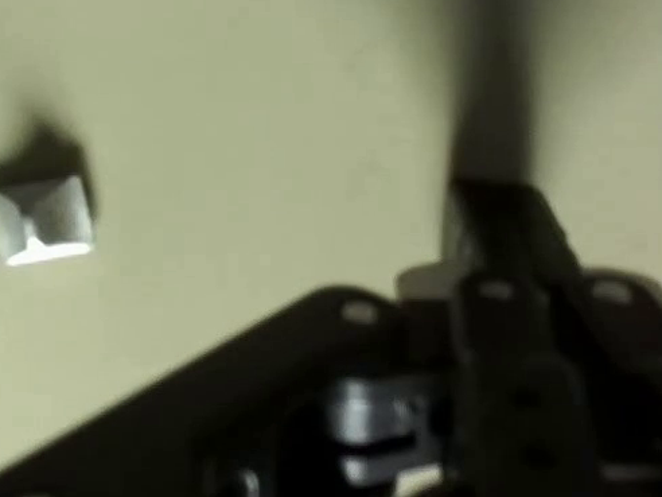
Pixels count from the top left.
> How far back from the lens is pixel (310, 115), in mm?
165 millimeters
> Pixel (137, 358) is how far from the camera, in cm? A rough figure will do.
18 centimeters
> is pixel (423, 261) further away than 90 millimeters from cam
yep
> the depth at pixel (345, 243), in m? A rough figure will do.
0.17 meters
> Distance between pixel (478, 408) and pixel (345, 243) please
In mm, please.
78 millimeters
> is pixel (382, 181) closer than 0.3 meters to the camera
yep
